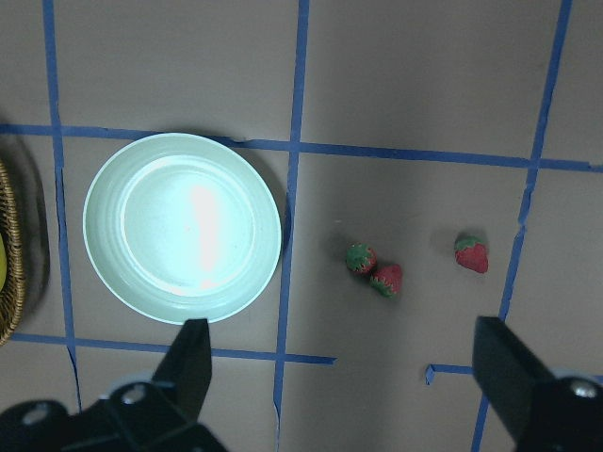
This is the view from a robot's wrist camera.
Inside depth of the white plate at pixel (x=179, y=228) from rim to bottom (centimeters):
1.9
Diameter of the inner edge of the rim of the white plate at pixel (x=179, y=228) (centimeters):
18.4
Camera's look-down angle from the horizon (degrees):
75
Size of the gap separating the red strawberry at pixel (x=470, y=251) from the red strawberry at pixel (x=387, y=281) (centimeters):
5.3
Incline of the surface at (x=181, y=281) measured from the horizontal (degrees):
6
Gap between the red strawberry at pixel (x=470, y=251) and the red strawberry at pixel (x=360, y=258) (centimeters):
7.9
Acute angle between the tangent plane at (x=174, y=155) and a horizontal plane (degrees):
20
